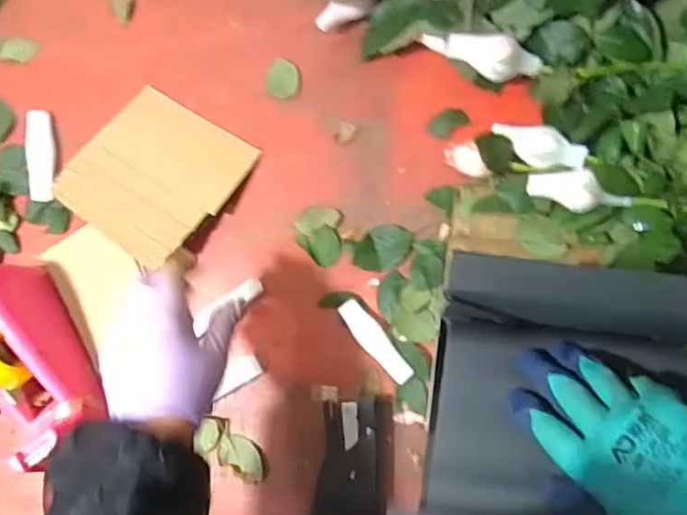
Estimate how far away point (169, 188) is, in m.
0.540
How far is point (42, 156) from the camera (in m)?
0.581
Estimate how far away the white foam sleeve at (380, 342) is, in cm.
53.6
